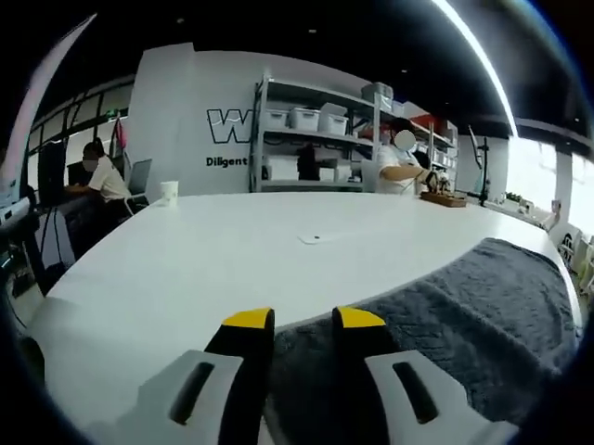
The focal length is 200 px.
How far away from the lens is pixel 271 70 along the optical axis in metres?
2.119

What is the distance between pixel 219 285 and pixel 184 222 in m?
0.299

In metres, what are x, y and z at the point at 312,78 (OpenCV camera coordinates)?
(0.178, -2.157, 2.355)

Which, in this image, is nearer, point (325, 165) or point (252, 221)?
point (252, 221)

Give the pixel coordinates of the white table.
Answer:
(213,260)

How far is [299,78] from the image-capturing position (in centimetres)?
229.3

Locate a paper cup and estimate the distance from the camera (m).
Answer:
[169,191], 0.565 m

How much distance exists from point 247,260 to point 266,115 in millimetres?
2047

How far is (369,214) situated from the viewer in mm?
591

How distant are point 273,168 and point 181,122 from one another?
1.300 m

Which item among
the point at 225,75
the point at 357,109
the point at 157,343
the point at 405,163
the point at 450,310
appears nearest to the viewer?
the point at 157,343

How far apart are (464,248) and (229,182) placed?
2.503m

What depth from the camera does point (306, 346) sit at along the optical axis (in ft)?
0.449

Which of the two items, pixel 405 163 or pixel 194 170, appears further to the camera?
pixel 194 170

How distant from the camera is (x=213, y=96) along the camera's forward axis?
76.69 inches

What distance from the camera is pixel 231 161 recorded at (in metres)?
2.325

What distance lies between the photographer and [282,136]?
238.3 centimetres

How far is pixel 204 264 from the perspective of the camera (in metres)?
0.254

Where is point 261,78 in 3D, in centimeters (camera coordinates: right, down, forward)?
(-53.1, -196.2, 210.4)
